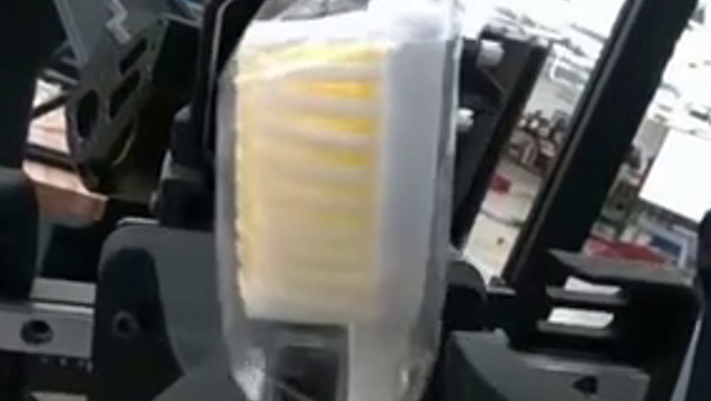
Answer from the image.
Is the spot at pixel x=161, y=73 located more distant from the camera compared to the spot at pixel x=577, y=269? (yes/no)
yes
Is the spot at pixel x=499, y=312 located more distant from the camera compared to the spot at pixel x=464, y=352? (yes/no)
yes
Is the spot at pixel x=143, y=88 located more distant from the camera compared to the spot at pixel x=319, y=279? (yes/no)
yes
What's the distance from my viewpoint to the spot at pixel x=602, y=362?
19.2 centimeters
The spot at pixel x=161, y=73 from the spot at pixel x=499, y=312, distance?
14.4 centimeters
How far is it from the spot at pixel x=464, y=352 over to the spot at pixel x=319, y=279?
2.4 centimeters
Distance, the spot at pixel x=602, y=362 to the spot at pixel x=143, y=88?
17.1 centimeters
